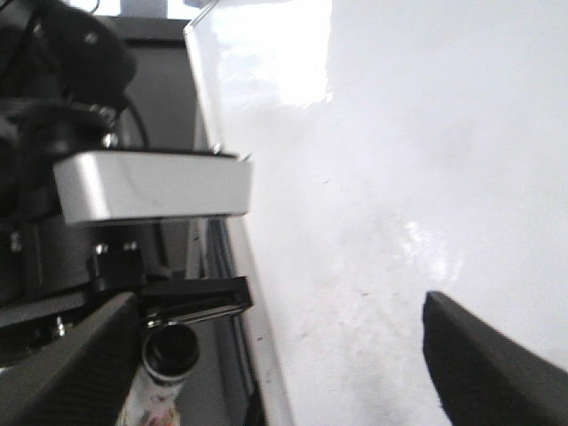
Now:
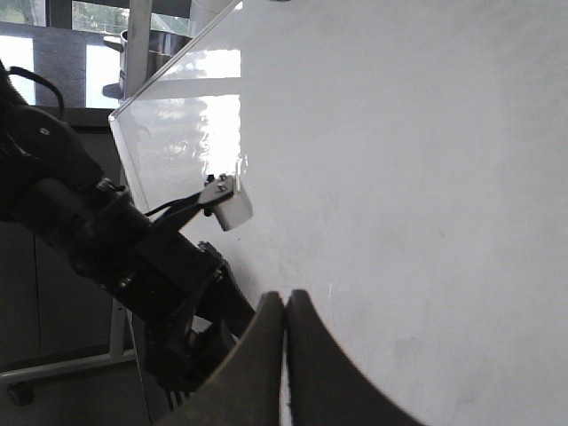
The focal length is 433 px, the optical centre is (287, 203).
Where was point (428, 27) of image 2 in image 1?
out of view
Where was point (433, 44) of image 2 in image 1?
out of view
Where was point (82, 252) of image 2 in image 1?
moved
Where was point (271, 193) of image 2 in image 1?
[370, 126]
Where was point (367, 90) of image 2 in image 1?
out of view
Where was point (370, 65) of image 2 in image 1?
out of view
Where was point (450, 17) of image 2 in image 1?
out of view
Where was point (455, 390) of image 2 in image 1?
out of view
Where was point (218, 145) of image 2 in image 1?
[306, 65]
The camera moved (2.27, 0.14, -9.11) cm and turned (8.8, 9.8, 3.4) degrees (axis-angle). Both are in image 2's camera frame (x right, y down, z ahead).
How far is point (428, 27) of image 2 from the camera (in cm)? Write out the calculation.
Match in image 1: out of view, so can't triangulate
Estimated depth ≈ 47.8 cm
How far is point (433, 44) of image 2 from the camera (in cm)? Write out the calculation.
Match in image 1: out of view, so can't triangulate
Estimated depth ≈ 46.1 cm
